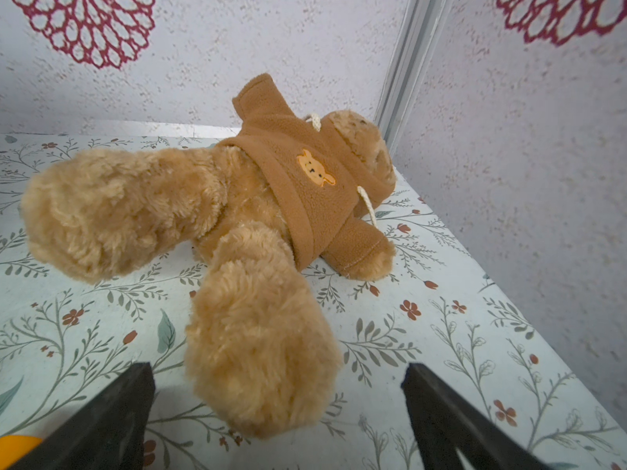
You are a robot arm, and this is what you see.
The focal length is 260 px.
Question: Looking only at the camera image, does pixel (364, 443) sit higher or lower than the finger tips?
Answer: Lower

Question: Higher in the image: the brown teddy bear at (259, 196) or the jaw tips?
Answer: The brown teddy bear at (259, 196)

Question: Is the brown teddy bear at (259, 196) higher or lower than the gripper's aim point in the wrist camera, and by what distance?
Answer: Up 2.2cm

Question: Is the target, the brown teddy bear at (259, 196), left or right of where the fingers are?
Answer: Left

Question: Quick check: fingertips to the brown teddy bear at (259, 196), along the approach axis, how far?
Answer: Around 12.0cm

